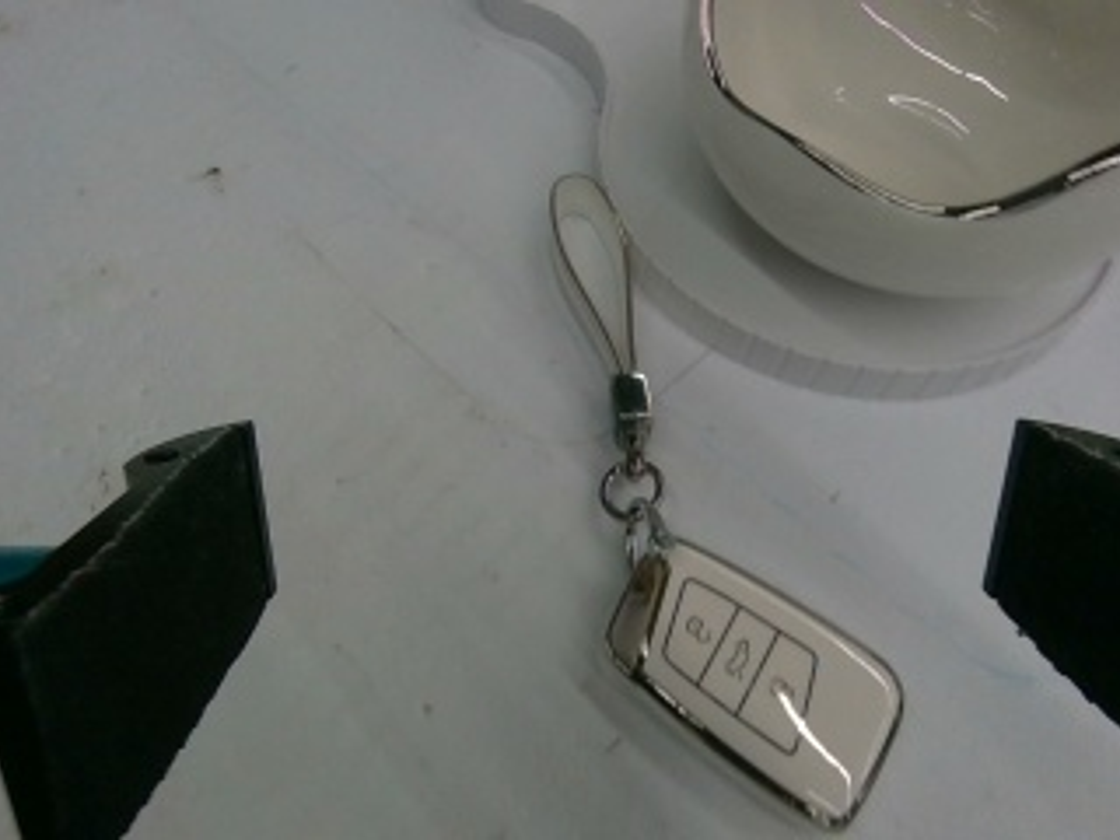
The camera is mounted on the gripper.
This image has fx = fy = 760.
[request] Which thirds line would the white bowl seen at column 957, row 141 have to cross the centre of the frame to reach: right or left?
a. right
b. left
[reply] b. left
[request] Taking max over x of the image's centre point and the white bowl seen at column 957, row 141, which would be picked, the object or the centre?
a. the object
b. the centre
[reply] a. the object
